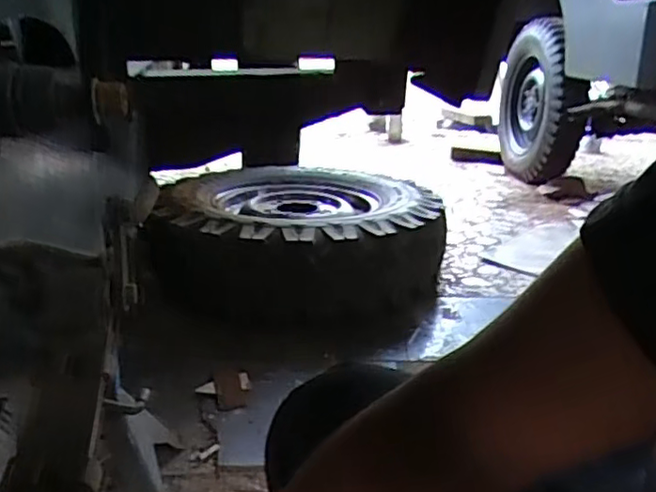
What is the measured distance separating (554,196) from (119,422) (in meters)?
1.845

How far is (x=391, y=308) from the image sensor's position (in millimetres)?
1391

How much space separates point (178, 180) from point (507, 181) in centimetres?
138.7

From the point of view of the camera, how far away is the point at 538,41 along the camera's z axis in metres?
2.310

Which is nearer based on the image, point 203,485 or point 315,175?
point 203,485

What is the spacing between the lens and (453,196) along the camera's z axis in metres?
2.223

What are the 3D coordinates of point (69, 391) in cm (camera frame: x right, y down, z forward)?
(-25.4, 14.2, 61.2)

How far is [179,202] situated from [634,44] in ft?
4.309

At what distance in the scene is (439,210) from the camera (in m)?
1.447

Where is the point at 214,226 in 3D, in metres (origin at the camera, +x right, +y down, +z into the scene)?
(-0.231, -0.039, 1.276)

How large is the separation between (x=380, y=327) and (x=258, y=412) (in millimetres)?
432

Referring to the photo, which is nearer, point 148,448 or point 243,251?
point 148,448

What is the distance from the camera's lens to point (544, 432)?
0.278m

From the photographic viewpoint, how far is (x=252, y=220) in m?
1.296

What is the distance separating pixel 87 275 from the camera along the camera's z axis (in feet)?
2.103

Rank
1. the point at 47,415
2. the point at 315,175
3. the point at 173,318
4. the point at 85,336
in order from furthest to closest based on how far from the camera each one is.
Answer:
the point at 315,175 → the point at 173,318 → the point at 85,336 → the point at 47,415

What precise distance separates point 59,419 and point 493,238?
148.3 cm

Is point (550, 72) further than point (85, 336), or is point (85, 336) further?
point (550, 72)

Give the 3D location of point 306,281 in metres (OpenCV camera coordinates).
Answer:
(-0.043, 0.072, 1.279)

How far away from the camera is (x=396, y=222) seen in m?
1.363

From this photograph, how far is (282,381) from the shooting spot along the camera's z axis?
111.7cm

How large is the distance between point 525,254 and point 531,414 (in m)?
1.564

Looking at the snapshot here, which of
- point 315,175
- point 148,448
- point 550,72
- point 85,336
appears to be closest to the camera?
point 85,336
